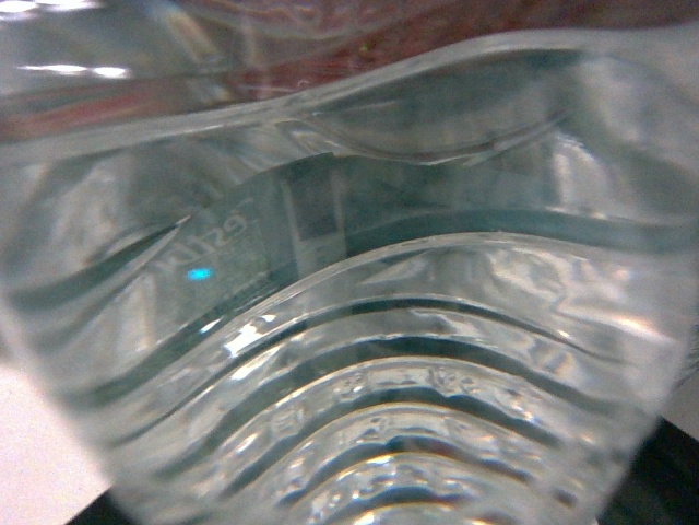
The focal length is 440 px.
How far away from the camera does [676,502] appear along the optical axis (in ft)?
0.200

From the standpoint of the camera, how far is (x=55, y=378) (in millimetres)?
207

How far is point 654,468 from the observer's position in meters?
0.065

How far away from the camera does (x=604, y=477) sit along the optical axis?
70 millimetres

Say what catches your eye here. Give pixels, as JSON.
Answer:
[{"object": "water", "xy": [360, 329]}]
